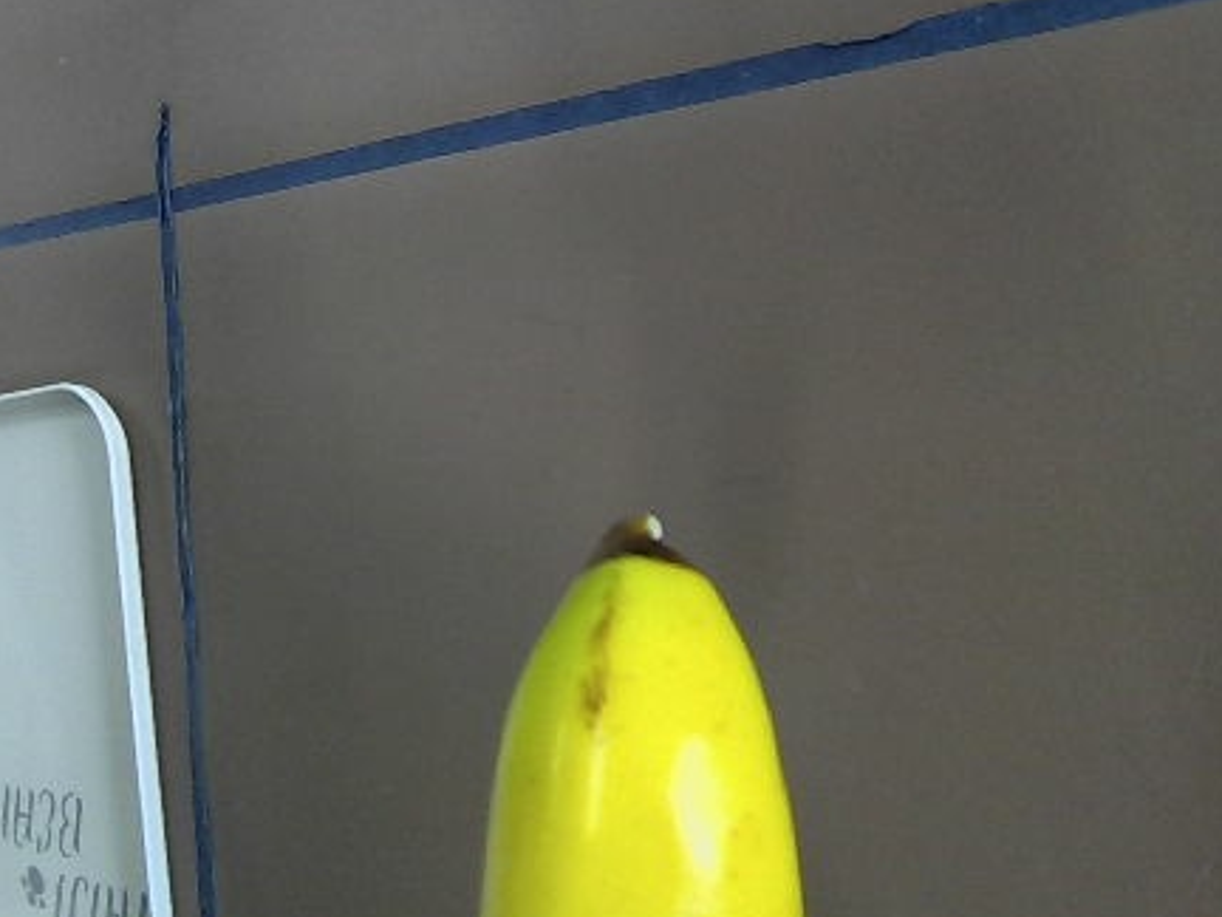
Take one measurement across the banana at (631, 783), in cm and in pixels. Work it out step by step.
Real size ≈ 3.3 cm
Endpoints: (496, 783), (784, 783)
Size in the image = 784 − 496 = 288 px
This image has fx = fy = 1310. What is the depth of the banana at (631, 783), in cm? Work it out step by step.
Distance from the camera = focal length × real size / size in the image = 1310 × 3.3 / 288 = 15.0 cm
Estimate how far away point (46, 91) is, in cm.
58.8
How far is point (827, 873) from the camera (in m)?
0.364
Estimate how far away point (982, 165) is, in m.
0.331
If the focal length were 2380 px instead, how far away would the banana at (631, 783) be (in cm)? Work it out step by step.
Distance from the camera = focal length × real size / size in the image = 2380 × 3.3 / 288 = 27.3 cm
